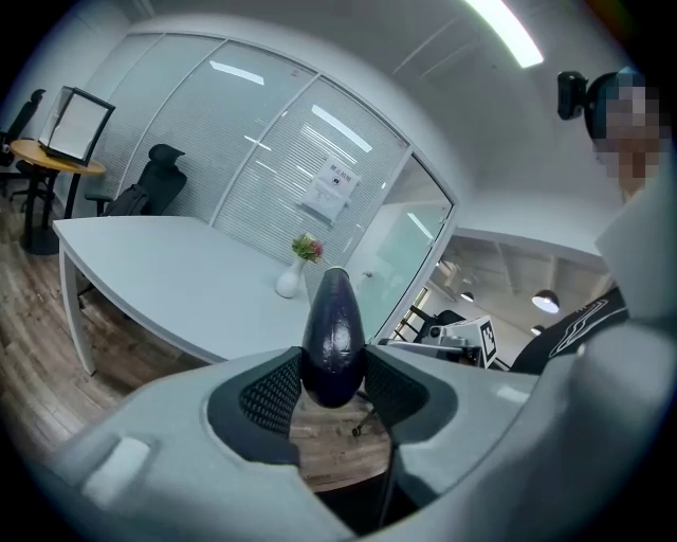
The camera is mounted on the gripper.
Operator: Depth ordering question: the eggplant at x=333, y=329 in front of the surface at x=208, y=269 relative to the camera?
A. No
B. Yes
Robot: B
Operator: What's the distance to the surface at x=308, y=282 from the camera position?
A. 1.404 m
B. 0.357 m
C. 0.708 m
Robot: A
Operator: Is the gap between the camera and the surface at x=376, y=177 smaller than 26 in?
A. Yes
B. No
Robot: B
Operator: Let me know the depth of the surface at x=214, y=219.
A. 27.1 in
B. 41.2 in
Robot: B
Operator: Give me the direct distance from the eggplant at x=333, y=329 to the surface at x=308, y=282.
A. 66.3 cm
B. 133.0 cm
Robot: B
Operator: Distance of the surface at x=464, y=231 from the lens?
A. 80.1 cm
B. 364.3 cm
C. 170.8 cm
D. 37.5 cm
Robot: C
